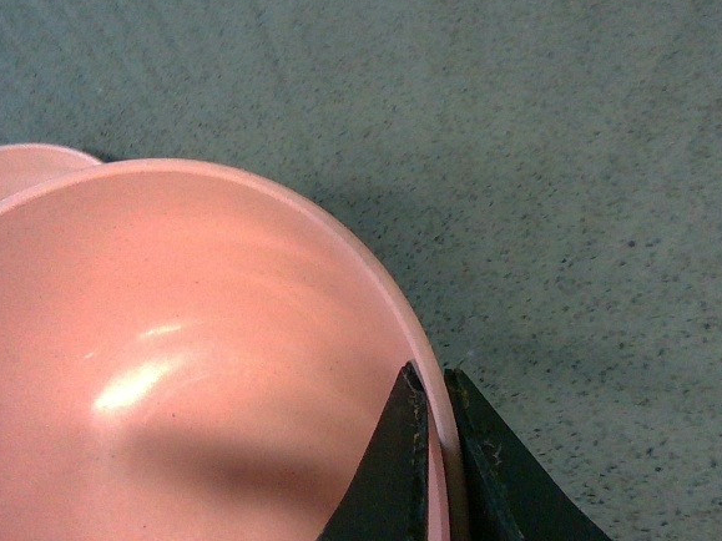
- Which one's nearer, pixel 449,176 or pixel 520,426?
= pixel 520,426
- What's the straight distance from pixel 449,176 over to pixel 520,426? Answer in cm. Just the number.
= 12.8
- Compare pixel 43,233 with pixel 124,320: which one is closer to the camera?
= pixel 43,233
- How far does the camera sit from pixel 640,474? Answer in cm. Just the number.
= 18.2
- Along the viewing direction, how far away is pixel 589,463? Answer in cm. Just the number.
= 18.7
